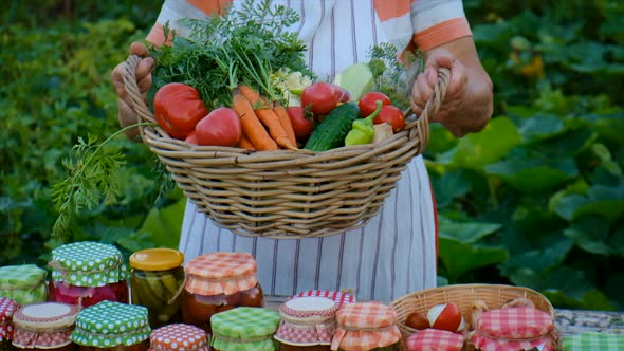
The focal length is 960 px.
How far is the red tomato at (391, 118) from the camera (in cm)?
210.2
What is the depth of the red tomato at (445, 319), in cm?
201.2
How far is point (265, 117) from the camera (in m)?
2.088
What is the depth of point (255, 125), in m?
2.078
